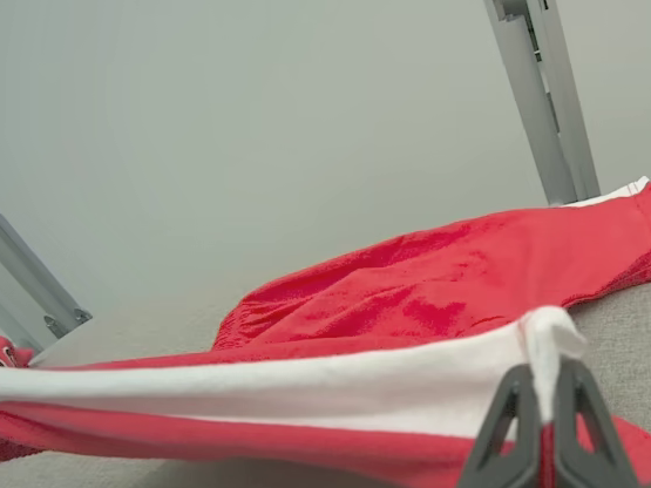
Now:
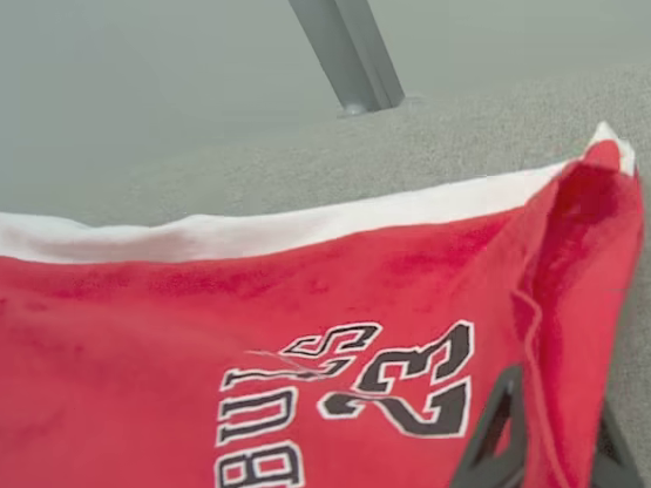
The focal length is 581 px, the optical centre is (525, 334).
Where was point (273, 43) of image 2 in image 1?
[505, 155]
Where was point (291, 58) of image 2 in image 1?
[516, 165]
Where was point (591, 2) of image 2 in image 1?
out of view
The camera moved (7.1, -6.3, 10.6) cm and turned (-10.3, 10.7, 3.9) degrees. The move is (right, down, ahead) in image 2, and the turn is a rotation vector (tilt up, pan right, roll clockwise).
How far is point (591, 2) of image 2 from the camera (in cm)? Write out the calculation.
In image 1: out of view, so can't triangulate
Estimated depth ≈ 51.4 cm
